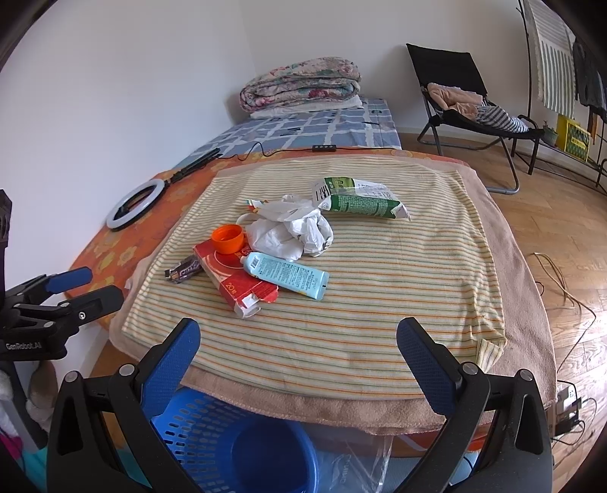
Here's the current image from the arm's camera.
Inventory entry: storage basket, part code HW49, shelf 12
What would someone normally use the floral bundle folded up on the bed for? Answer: Keeping warm in bed
how far is the spot near (359, 200) from the point at (442, 133) in real life Answer: around 174.4 centimeters
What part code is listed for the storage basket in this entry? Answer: HW49
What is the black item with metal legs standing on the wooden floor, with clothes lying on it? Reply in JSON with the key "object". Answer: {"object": "folding chair"}
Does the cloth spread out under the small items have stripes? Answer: Yes, it's striped.
Guess how far the point at (303, 404) is from the lens. Answer: around 19.2 centimeters
Where along the depth axis is the spot near (359, 200), counting from the camera? Answer: around 30.7 centimeters
